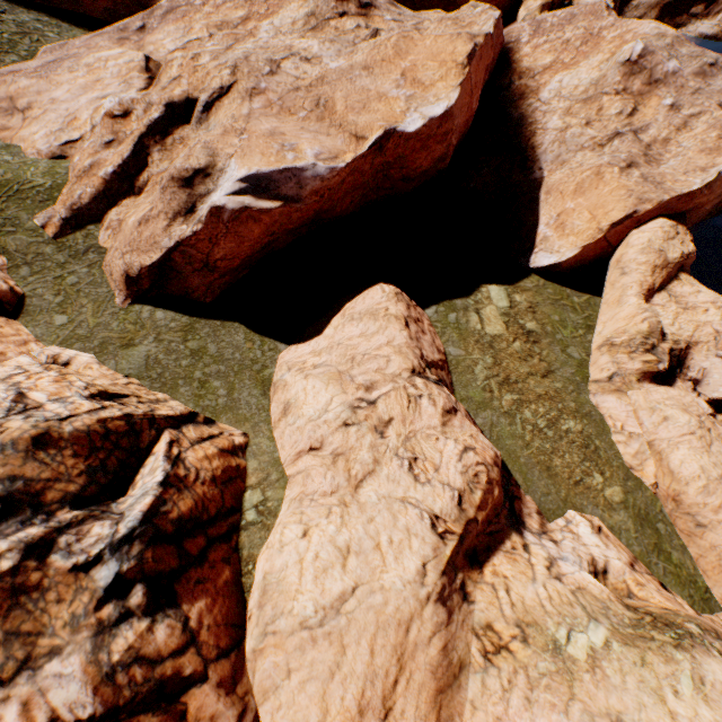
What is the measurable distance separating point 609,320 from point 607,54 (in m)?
26.7

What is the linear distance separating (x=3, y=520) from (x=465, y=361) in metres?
20.3

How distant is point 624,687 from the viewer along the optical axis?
1073 cm

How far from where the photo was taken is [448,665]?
12000 mm

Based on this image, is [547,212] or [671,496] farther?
[547,212]

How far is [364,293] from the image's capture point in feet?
71.7

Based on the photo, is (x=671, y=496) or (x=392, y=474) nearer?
(x=392, y=474)

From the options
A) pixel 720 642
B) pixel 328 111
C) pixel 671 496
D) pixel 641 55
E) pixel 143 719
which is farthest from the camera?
pixel 641 55

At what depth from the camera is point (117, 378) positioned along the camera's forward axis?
57.9 ft

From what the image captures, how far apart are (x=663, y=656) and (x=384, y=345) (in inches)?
576

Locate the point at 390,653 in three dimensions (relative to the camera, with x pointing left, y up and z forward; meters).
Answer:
(-0.97, -9.50, 11.71)

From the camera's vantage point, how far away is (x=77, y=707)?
28.7 feet

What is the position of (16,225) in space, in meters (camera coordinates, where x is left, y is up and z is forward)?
(20.62, 8.13, 21.59)

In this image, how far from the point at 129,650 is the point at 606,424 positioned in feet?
75.8

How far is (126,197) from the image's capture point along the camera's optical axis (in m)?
23.2

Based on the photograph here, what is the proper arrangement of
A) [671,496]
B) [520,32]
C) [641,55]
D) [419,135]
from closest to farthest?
[671,496], [419,135], [641,55], [520,32]

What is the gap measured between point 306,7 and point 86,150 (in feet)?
84.3

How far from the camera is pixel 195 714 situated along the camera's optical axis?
10.1 m

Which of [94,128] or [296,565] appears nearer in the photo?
[296,565]

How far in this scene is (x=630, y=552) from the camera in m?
16.4

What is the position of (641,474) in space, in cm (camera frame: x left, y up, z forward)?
(-1454, -588, 1872)

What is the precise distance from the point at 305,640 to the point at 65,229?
25605mm

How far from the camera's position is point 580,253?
25.2 m
